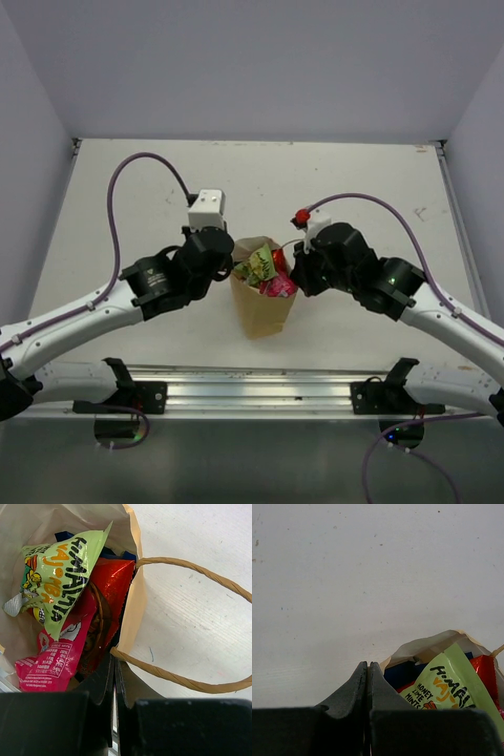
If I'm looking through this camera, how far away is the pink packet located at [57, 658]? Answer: around 13.2 cm
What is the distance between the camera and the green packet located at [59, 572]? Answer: around 14.6 cm
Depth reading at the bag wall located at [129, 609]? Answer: around 14.4 cm
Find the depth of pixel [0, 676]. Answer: around 37.0 cm
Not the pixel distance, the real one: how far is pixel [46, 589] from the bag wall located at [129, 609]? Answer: around 6.2 cm
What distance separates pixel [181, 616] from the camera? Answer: around 32.2 cm
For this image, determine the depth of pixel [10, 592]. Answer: around 17.8 cm
